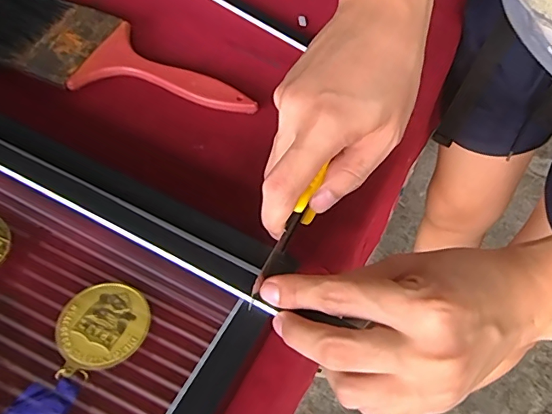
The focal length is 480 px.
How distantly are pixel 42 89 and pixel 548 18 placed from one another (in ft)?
1.264

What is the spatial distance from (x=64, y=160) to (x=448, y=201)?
469mm

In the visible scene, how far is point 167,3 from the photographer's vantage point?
1.571 ft

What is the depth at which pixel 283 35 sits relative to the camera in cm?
46.2

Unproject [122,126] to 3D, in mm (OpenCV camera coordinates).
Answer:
(-122, -64, 396)

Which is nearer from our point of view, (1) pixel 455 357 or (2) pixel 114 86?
(1) pixel 455 357

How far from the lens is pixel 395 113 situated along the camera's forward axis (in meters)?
0.260

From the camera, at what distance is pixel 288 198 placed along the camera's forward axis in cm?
25.2

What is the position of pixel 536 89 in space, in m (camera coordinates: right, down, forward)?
(0.252, -0.114, 0.446)

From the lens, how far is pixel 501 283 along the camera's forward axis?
234 millimetres

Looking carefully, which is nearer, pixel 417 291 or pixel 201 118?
pixel 417 291

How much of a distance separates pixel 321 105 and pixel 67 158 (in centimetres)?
23.0

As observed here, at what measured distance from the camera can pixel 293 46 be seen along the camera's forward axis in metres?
0.451

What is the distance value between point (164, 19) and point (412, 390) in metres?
0.398

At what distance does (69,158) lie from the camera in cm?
38.5

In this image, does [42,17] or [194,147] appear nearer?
[194,147]

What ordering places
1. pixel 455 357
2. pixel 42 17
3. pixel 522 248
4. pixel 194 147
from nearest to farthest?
pixel 455 357
pixel 522 248
pixel 194 147
pixel 42 17

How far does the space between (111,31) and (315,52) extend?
0.242 meters

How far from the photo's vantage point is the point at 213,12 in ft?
1.577

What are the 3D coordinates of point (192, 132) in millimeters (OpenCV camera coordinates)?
(-65, -59, 388)

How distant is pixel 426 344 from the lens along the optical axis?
206 mm

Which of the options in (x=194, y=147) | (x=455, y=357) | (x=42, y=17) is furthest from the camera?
(x=42, y=17)

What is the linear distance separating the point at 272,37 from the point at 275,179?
0.254 m
